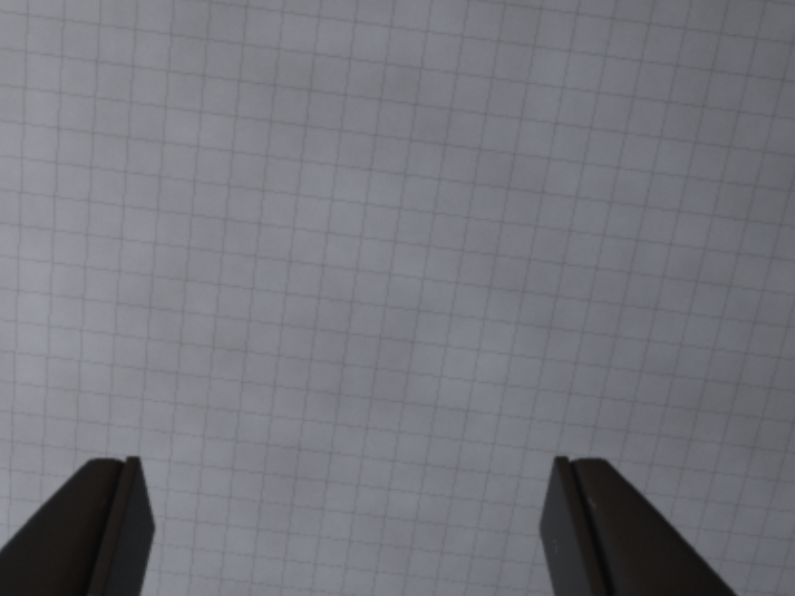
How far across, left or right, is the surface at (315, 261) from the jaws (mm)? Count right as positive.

-13

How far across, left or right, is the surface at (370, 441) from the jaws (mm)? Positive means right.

+12

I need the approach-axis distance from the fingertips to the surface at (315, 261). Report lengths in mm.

203

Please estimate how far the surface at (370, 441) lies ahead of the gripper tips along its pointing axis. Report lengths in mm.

172

